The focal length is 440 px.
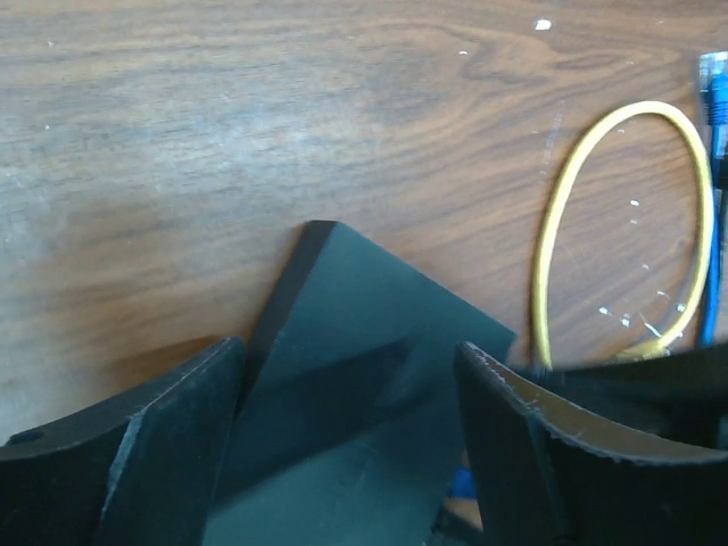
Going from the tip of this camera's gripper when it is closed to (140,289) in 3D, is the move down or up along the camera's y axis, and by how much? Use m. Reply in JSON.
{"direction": "up", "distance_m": 0.020}

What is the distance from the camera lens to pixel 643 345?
287 mm

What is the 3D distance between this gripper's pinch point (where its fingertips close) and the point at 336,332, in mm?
7

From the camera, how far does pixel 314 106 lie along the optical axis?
0.162m

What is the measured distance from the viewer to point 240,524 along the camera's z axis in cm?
14.0

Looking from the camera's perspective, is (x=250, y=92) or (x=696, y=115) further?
(x=696, y=115)

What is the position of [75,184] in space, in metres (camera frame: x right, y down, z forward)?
(-0.087, -0.027, 0.129)

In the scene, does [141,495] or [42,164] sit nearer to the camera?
[141,495]

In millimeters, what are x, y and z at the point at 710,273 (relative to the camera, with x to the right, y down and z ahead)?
(244, -2, 315)

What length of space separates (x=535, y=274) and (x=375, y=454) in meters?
0.125

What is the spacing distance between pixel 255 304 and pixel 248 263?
1.5 cm

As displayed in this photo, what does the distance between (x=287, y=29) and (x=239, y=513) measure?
0.163 metres

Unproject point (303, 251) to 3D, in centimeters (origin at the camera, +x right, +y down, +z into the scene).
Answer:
(-2.4, -0.9, 15.6)

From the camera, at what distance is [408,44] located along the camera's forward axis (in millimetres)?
178

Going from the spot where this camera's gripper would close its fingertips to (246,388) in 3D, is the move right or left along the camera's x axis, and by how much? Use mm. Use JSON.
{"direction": "left", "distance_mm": 32}

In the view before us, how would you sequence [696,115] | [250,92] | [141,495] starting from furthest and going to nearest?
[696,115]
[250,92]
[141,495]

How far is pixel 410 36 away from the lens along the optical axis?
178mm

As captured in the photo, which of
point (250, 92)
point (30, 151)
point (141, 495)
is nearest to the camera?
point (141, 495)

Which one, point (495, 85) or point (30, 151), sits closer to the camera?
point (30, 151)

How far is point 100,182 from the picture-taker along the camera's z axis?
0.435 feet

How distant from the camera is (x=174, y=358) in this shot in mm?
149

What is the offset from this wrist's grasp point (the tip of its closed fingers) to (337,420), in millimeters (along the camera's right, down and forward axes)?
(-4, 25, 5)

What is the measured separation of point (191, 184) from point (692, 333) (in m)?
0.346

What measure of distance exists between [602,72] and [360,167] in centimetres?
15.8

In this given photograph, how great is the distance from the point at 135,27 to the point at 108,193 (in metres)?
0.051

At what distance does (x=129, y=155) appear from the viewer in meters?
0.135

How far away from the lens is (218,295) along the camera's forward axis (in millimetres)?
154
